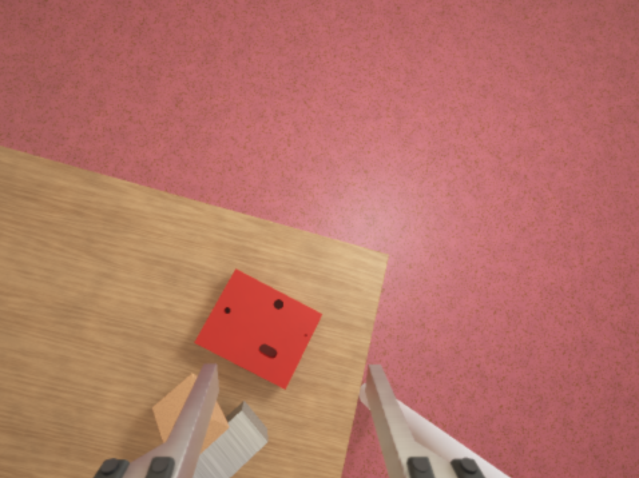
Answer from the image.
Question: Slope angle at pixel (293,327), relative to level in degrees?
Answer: 0

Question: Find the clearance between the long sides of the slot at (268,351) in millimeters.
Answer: 15

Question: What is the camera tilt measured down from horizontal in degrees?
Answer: 75

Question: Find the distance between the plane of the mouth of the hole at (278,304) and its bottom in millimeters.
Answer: 20

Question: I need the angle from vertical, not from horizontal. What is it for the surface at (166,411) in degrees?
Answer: 49

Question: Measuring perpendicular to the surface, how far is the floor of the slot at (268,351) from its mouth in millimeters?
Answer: 20

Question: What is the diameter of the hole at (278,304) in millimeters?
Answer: 15

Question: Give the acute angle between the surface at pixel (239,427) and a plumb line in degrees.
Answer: 90

